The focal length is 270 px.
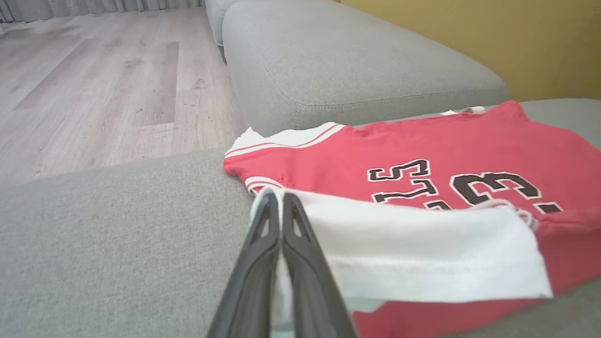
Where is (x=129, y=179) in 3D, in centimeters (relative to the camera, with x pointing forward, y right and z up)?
(27.4, -18.1, -1.1)

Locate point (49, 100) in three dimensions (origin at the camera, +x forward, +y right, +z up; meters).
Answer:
(1.157, -1.166, 0.322)

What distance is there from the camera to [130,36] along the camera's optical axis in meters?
1.99

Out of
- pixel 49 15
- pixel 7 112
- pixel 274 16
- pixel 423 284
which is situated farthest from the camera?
pixel 49 15

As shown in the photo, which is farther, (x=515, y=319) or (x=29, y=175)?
(x=29, y=175)

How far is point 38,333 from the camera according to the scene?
145 millimetres

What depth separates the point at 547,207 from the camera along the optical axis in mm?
238

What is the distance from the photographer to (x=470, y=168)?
0.28 metres

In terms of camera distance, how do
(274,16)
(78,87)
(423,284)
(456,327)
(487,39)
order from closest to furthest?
(423,284)
(456,327)
(487,39)
(274,16)
(78,87)

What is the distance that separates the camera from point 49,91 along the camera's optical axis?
4.030ft

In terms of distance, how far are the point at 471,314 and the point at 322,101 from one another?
40.9 cm

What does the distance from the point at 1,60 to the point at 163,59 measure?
1101mm

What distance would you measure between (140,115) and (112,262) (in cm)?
107.9

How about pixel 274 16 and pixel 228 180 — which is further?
pixel 274 16

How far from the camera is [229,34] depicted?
1074 mm

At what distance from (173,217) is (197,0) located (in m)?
3.42

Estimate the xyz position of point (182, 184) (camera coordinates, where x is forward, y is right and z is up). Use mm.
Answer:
(263, -118, -16)

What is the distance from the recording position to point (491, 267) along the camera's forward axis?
112 millimetres

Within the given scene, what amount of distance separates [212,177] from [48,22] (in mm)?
3452

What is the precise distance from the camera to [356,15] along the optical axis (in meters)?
1.00

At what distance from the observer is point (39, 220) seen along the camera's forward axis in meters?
0.22

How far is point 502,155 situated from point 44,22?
3.67m

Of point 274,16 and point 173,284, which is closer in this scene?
point 173,284
